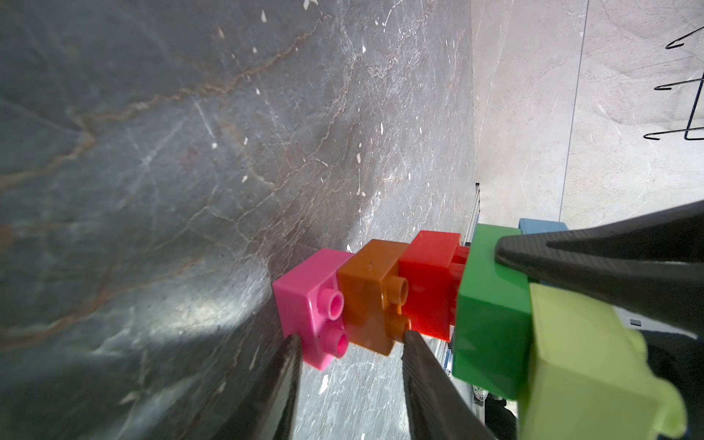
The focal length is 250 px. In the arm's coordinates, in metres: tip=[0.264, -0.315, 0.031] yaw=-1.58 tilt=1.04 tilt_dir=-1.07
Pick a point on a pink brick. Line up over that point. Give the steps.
Pink brick: at (306, 292)
Where the gripper would land: (351, 349)
Offset right in the image ≈ -0.020 m
Offset up in the image ≈ 0.027 m
Image right, in the arm's axes = (cos(yaw), sin(yaw)) = (cos(-1.58), sin(-1.58)) = (-0.009, -1.000)
Image up, in the arm's axes = (-sin(yaw), cos(yaw)) = (1.000, -0.009)
Move = offset right * image right + offset up * image up = -0.020 * (-0.009, -1.000) + 0.027 * (1.000, -0.009) = (0.027, 0.020) m
Goal = tip + move = (0.264, -0.315) + (0.027, 0.020) = (0.291, -0.295) m
Length of the move = sqrt(0.027^2 + 0.020^2) = 0.034 m
Lined up already (within 0.02 m)? 0.034 >= 0.02, so no
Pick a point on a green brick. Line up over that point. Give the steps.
Green brick: at (499, 283)
Where the gripper would land: (351, 349)
Offset right in the image ≈ 0.010 m
Offset up in the image ≈ 0.030 m
Image right, in the arm's axes = (cos(yaw), sin(yaw)) = (cos(-1.58), sin(-1.58)) = (-0.009, -1.000)
Image up, in the arm's axes = (-sin(yaw), cos(yaw)) = (1.000, -0.009)
Move = offset right * image right + offset up * image up = 0.010 * (-0.009, -1.000) + 0.030 * (1.000, -0.009) = (0.030, -0.010) m
Goal = tip + move = (0.264, -0.315) + (0.030, -0.010) = (0.294, -0.325) m
Length of the move = sqrt(0.030^2 + (-0.010)^2) = 0.032 m
Lined up already (within 0.02 m)? 0.032 >= 0.02, so no
